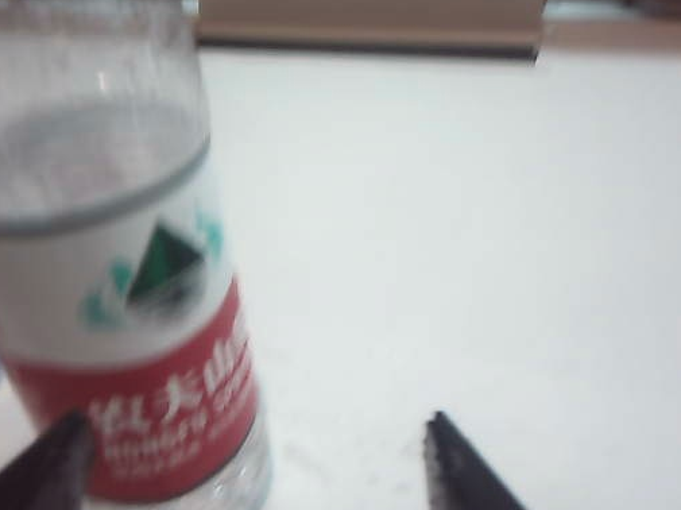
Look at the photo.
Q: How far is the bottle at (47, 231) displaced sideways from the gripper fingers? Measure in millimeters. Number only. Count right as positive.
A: -43
